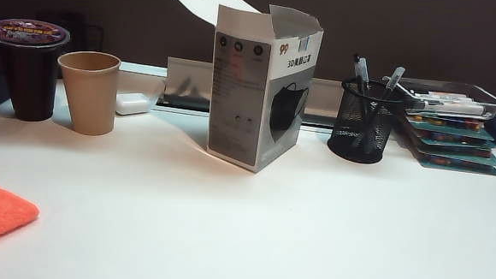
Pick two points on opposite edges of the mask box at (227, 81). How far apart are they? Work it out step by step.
True size ≈ 21.2 cm
Edges: (210, 153), (247, 3)
Size in pixels = √((247 - 210)² + (153 - 3)²) = 154 px
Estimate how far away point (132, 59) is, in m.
0.739
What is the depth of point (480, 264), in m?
0.403
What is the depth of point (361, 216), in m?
0.447
